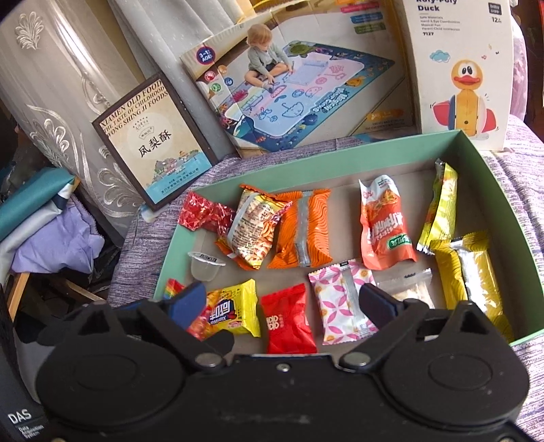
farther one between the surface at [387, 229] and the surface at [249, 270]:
The surface at [249, 270].
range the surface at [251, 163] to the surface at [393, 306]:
37.4 centimetres.
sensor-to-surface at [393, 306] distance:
8.9 centimetres.
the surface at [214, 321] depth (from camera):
24.7 centimetres.
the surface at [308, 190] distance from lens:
33.2 centimetres.
